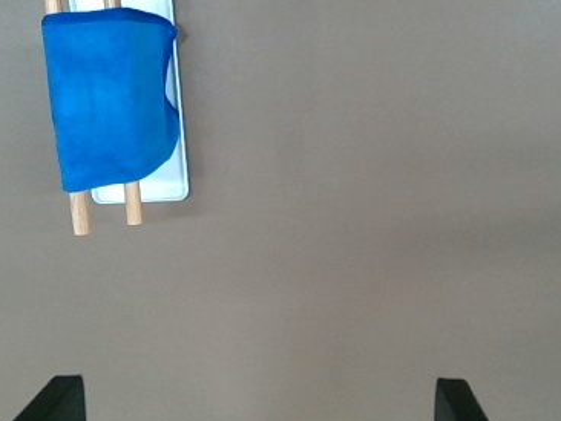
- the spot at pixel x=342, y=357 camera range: 693 mm
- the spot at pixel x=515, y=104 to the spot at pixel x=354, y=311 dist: 288 mm
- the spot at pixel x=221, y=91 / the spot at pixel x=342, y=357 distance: 333 mm
